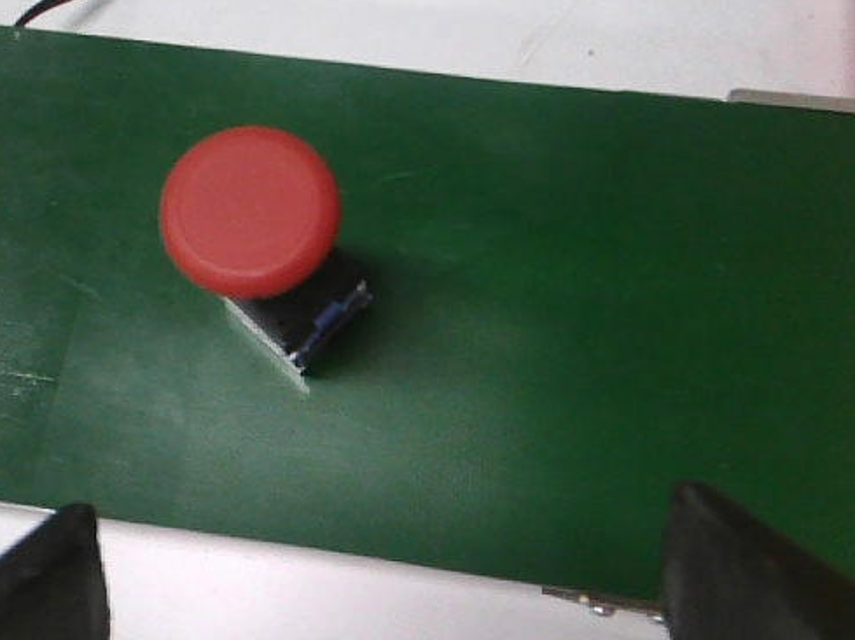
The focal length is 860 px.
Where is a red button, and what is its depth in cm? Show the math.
Position in the image: (250, 210)
Edges: (161, 212), (340, 212)
Size in the image = 340 - 161 = 179 px
Actual size ~ 3.7 cm
Distance = focal length * actual size / size in the image = 860 * 3.7 / 179 = 17.8 cm
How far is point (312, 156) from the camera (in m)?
0.182
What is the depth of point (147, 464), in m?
0.241
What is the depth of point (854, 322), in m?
0.245
